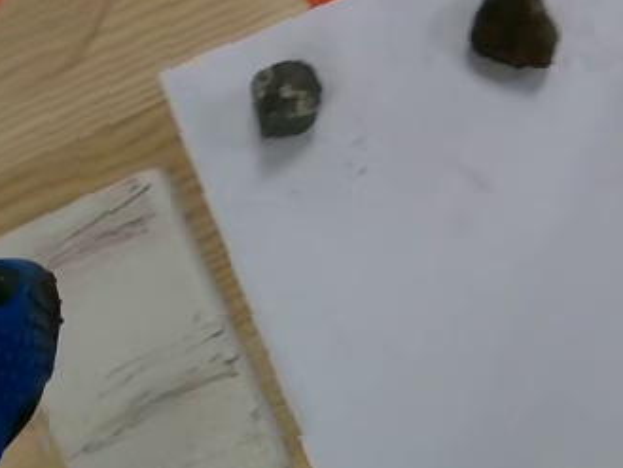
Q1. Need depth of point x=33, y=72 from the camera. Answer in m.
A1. 0.248

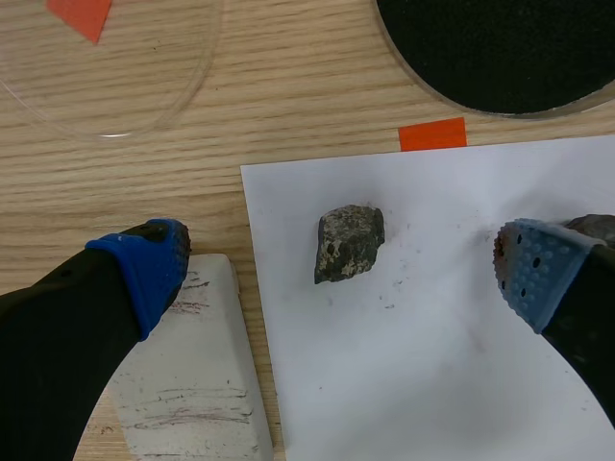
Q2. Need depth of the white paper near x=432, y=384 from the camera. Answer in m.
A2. 0.148

